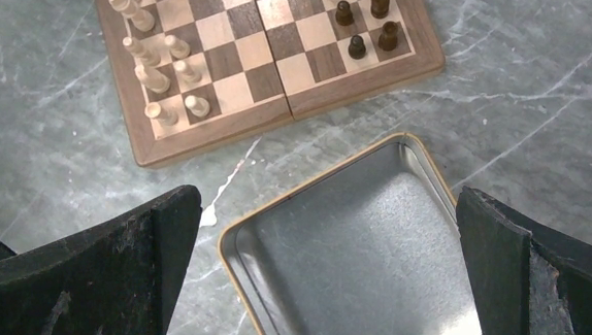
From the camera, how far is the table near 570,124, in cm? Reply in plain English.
The table near 570,124 has a depth from the camera of 38.1 centimeters.

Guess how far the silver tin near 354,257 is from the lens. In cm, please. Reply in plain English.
The camera depth at the silver tin near 354,257 is 39.3 centimeters.

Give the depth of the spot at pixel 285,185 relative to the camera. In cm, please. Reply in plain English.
The camera sees the spot at pixel 285,185 at a depth of 41.3 centimeters.

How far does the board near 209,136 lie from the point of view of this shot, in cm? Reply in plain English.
The distance from the camera to the board near 209,136 is 40.2 centimeters.

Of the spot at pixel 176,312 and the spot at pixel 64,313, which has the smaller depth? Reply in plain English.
Of the spot at pixel 176,312 and the spot at pixel 64,313, the one in front from the camera's view is the spot at pixel 64,313.

